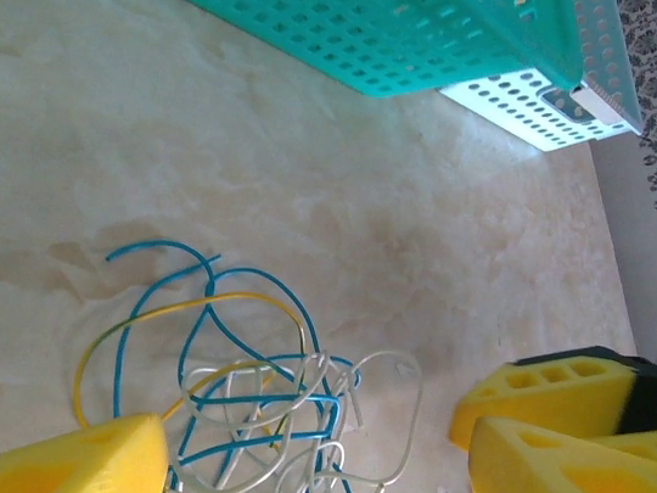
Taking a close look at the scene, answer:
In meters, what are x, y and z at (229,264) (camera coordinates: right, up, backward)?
(-0.041, -0.008, -0.197)

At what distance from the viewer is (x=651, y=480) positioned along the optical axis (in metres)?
0.067

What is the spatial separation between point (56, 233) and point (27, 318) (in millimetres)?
29

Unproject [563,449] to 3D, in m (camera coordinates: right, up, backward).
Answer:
(0.038, -0.033, -0.076)

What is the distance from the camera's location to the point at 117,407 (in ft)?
0.500

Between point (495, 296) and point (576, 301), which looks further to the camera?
point (576, 301)

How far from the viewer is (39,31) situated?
164 millimetres

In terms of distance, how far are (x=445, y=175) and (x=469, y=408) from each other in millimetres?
205

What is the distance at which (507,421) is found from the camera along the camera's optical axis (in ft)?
0.285

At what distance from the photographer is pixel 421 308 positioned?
28.3 centimetres

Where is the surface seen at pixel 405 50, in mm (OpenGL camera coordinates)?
(36, 91, -226)

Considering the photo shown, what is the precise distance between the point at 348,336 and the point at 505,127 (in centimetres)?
27.0

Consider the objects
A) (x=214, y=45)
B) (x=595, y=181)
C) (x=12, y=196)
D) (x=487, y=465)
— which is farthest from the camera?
(x=595, y=181)

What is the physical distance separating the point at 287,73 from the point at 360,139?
0.057 m

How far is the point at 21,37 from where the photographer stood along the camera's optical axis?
160mm

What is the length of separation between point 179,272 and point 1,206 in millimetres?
61

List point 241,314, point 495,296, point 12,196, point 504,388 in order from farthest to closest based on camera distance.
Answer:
point 495,296 → point 241,314 → point 504,388 → point 12,196

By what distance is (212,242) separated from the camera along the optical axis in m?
0.194

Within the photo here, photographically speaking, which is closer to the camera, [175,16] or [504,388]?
[504,388]

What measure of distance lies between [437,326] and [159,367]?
17.6 centimetres

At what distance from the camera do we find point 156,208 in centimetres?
18.0

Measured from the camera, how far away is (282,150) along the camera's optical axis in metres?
0.233
